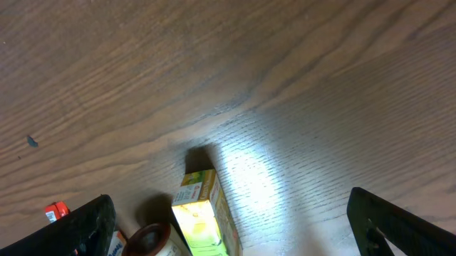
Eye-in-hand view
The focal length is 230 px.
Query: With respect to the gripper, is the package at column 200, row 205 located on the left or on the right?
Result: Left, I think.
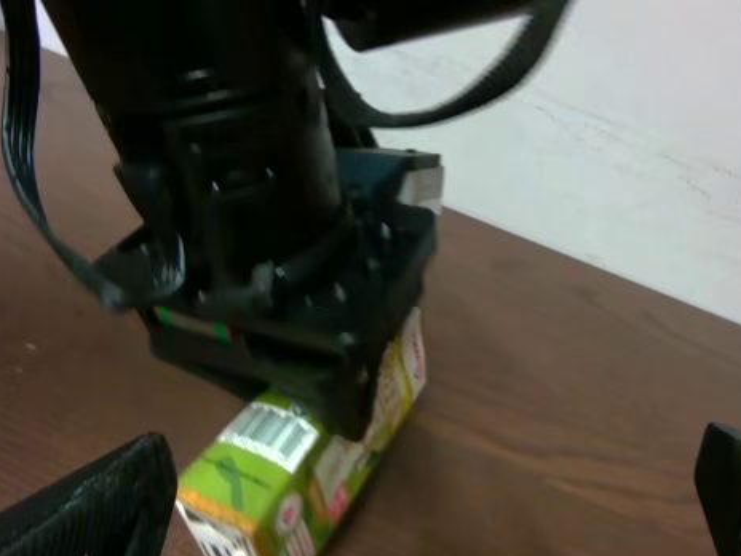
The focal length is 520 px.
Query: With respect to the gripper, is the barcode at column 283, row 446 located on the left or on the right?
Result: Left, I think.
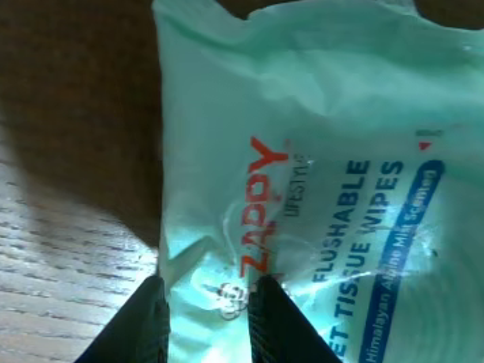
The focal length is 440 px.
Query: With respect to the gripper, is the wipes pack at column 369, row 124 located on the left or on the right?
Result: Right, I think.
